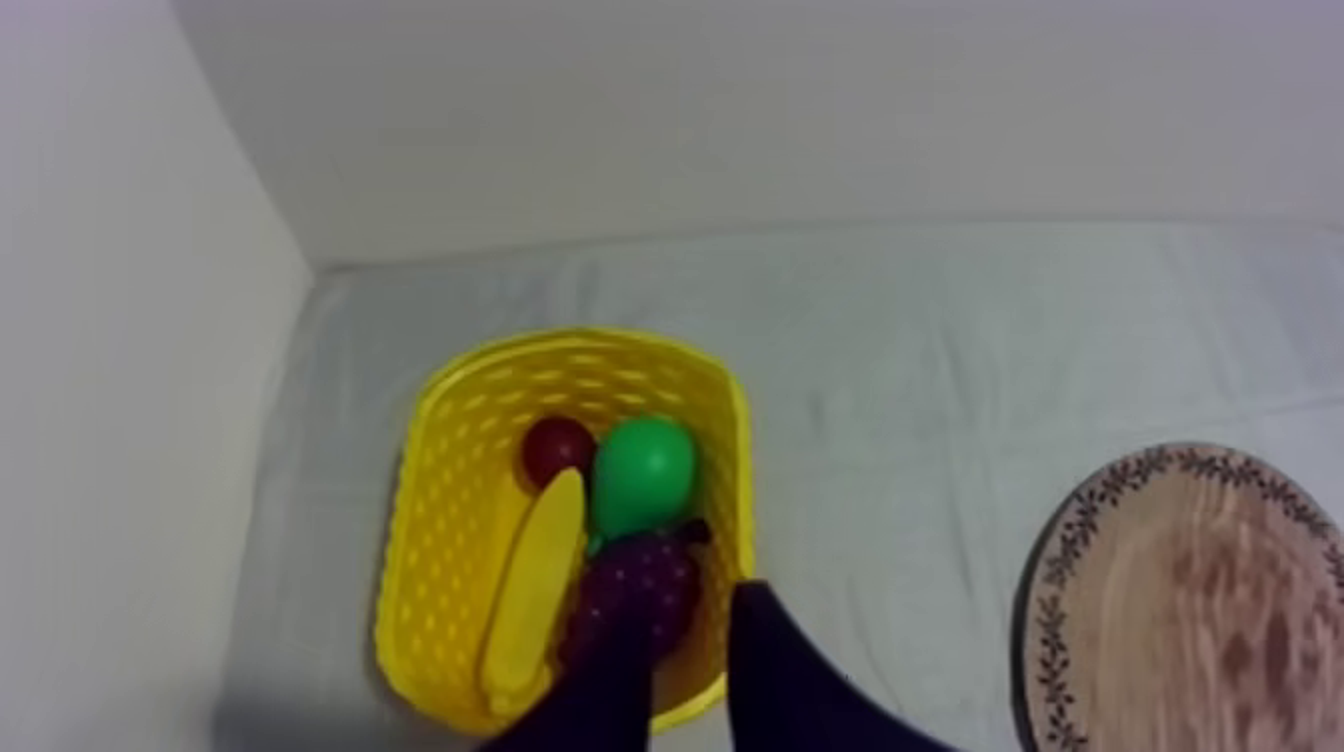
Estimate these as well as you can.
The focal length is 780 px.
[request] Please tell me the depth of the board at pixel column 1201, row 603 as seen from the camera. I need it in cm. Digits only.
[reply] 42
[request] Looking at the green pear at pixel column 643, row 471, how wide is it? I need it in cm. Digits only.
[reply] 6
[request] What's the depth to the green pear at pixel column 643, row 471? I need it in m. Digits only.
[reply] 0.45
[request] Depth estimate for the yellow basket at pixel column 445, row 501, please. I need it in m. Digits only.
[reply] 0.43
